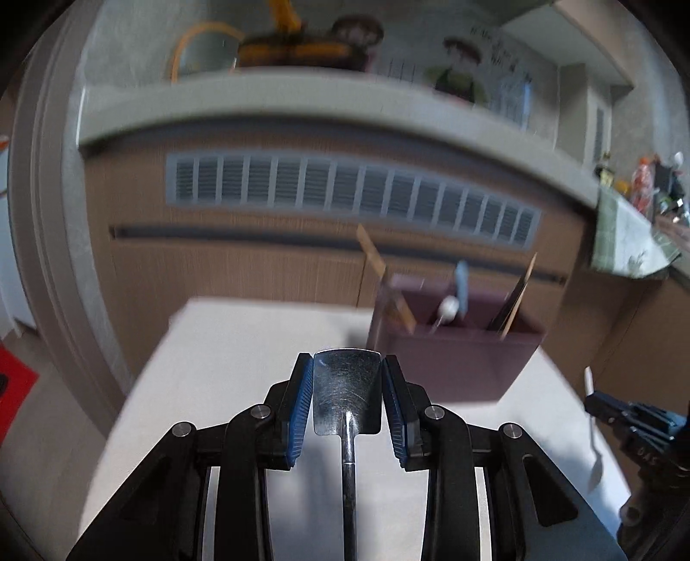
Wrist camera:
From the lens, point (x=436, y=123) is about twenty-seven centimetres away.
Of point (x=395, y=394) and point (x=542, y=417), the one sitting further away is point (x=542, y=417).
For point (x=248, y=225) versus point (x=492, y=325), the deeper object is point (x=248, y=225).
Point (x=239, y=115) sits twenty-seven centimetres from the camera.
Point (x=444, y=380) has a depth from the camera of twenty-five centimetres.
The actual distance between point (x=395, y=394) and point (x=444, y=380) is close to nineteen centimetres.
The segment joining point (x=436, y=123) and point (x=492, y=325) has a length of twenty-six centimetres.
